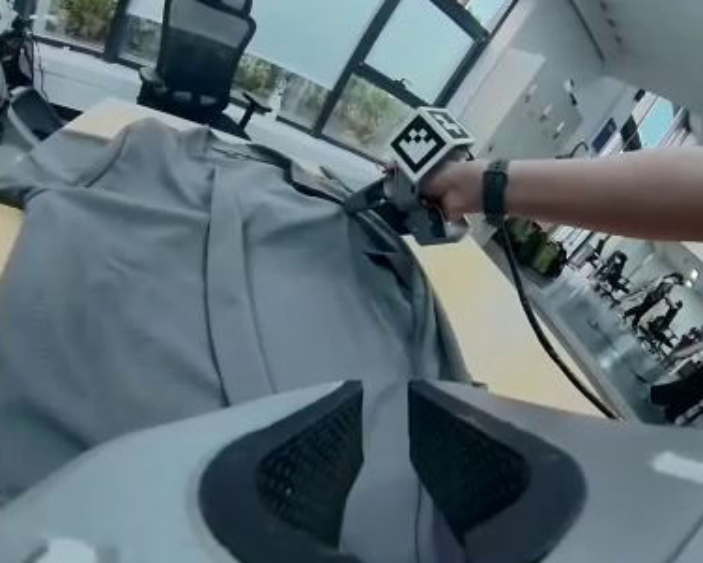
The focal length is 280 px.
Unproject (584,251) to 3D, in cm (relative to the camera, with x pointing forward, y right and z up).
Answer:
(480.4, 490.4, 50.8)

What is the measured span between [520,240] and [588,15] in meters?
2.380

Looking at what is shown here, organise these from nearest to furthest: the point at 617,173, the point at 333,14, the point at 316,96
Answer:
the point at 617,173
the point at 333,14
the point at 316,96

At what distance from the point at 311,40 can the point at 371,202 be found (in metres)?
2.004

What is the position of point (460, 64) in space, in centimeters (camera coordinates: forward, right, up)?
(184.7, 90.3, 182.5)

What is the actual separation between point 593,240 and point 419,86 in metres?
5.294

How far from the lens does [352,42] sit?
1.615 metres

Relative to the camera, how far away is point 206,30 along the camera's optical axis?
101.5 centimetres

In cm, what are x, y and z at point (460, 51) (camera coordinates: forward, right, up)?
(177.7, 88.9, 191.2)

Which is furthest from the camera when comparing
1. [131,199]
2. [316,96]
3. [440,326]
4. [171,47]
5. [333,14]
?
[316,96]

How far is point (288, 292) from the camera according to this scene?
1.002 feet

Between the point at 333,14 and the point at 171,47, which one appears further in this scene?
the point at 333,14

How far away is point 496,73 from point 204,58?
1985mm

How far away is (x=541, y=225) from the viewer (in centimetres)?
277.1

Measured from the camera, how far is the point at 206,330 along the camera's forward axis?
0.226 m

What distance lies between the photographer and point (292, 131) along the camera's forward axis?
1925mm

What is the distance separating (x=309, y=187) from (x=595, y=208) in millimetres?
401

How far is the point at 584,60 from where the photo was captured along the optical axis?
1.659 metres

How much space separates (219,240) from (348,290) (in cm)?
15.9

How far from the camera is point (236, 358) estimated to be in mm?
218

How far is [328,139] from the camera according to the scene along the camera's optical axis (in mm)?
2149

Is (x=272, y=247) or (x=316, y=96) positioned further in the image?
(x=316, y=96)
